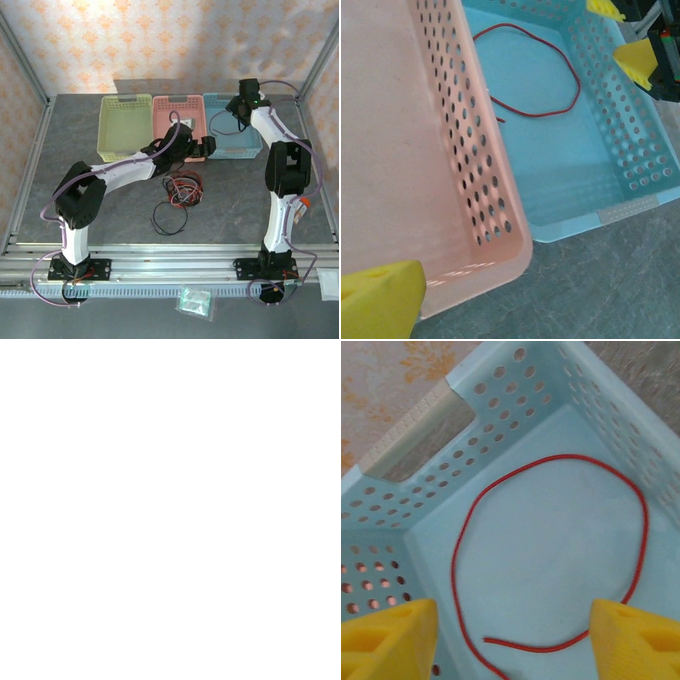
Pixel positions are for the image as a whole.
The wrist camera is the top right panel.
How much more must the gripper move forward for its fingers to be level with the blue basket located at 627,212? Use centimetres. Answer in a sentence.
Moving straight along its axis, the tool tip reaches the level of the blue basket located at 627,212 after 12 cm.
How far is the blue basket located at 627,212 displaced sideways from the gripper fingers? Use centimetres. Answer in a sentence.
In the left-right direction, the blue basket located at 627,212 is displaced from the claw by 6 cm to the right.
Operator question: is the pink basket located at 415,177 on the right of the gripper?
no
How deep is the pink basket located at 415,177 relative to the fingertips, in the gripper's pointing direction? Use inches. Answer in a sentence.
Only counting the approach direction, the pink basket located at 415,177 is forward of the fingertip plane by 5 in.
